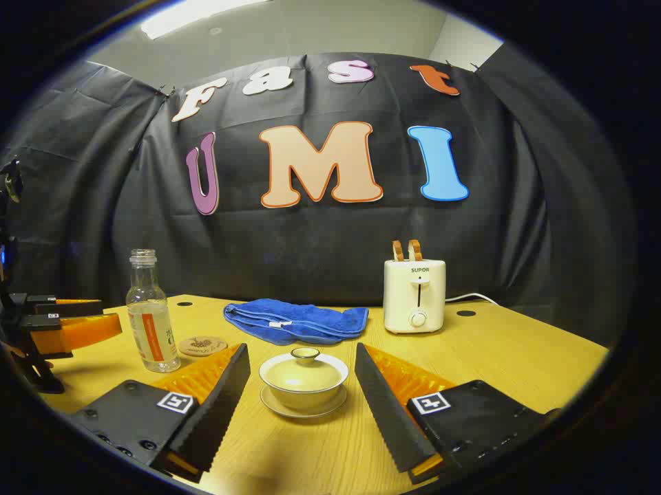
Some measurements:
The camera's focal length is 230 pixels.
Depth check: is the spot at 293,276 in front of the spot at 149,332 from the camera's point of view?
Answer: No
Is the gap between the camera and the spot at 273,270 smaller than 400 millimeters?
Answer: No
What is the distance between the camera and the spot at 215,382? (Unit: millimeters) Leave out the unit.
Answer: 82
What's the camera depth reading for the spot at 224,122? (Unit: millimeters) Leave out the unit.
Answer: 697
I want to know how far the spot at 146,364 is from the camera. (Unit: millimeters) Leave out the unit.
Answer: 200
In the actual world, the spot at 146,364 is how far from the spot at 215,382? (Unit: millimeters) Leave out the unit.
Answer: 271
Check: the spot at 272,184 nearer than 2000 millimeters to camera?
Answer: Yes
